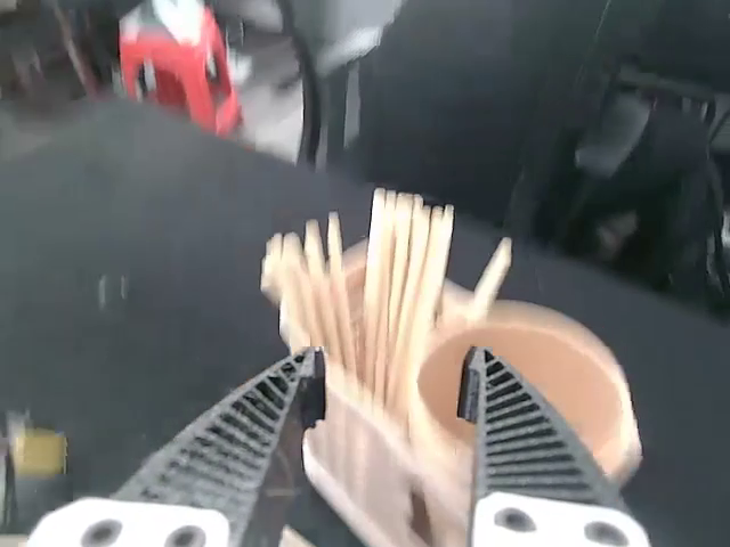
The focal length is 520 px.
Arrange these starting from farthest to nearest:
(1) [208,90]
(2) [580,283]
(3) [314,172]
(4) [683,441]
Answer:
(1) [208,90] > (3) [314,172] > (2) [580,283] > (4) [683,441]

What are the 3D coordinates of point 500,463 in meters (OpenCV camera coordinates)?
(0.024, 0.034, 0.088)

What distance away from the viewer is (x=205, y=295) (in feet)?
1.394

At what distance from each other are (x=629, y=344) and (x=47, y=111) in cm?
186.9

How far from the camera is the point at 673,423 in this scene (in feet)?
1.164

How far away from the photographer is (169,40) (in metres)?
1.458

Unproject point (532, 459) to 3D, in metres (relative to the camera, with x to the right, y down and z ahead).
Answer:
(0.030, 0.033, 0.089)

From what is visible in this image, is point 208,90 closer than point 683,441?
No

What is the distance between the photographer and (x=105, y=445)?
0.343 m

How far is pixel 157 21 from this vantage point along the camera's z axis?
60.49 inches

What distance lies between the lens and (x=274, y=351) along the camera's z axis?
39.0 centimetres

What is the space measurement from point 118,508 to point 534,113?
607 millimetres

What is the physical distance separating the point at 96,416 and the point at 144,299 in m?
0.101

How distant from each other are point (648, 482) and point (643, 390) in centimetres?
6.6

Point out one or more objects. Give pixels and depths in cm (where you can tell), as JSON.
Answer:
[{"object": "basket", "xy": [365, 462]}, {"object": "chopsticks", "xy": [394, 291]}, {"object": "cup", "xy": [536, 369]}, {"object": "red stool", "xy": [177, 63], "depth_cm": 147.9}]

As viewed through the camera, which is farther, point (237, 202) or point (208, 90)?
point (208, 90)

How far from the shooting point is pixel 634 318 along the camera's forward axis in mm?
410

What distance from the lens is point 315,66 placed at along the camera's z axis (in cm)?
68.4
